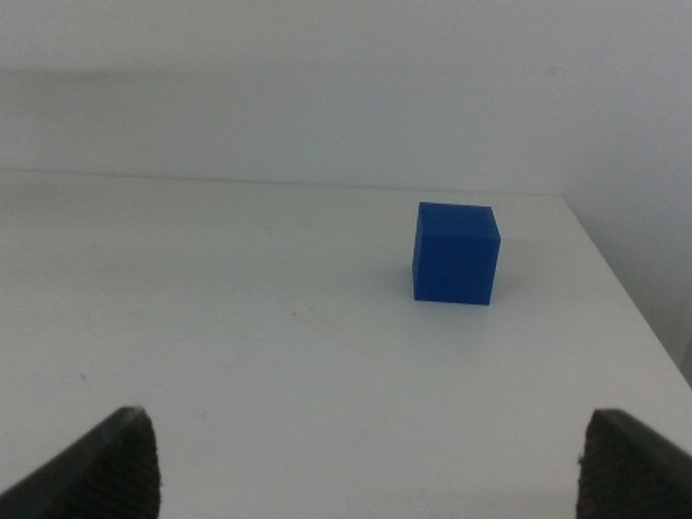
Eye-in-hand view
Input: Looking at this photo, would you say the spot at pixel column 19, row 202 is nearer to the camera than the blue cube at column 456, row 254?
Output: no
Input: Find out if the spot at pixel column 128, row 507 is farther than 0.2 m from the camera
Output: no
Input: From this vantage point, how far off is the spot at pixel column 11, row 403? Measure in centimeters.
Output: 35.8 cm
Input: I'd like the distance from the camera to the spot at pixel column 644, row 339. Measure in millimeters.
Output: 444 mm
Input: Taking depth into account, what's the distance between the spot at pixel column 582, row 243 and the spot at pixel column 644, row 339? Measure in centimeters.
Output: 13.9 cm
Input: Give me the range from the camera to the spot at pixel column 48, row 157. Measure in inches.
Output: 25.2 in
